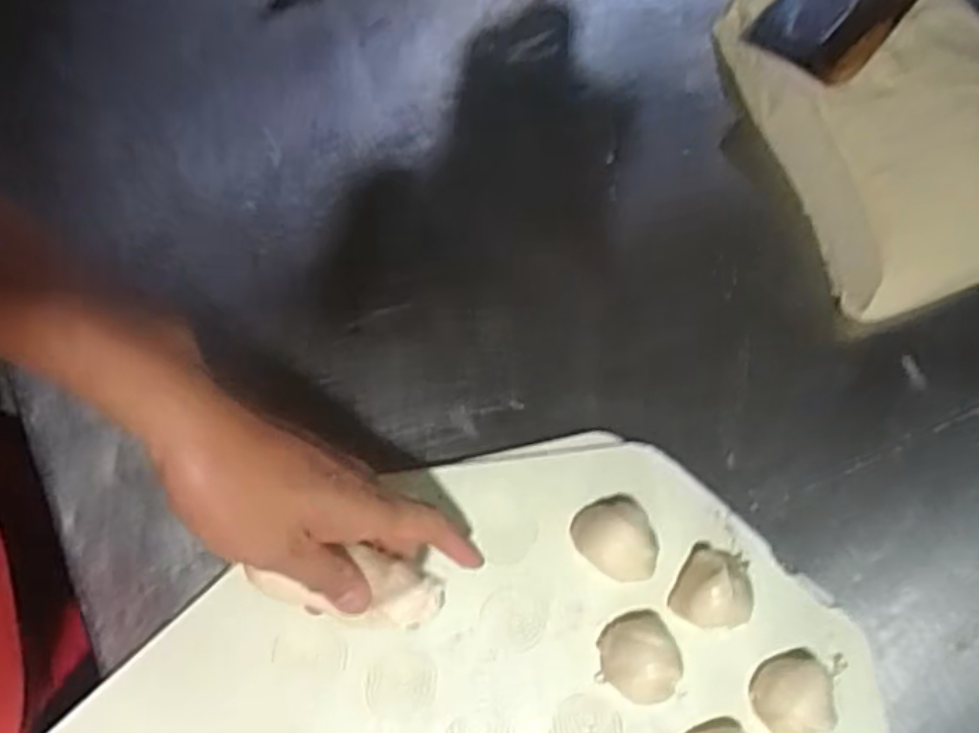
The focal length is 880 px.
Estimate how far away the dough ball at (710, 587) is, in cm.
52.2
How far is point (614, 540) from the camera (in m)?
0.509
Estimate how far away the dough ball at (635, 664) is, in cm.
51.4
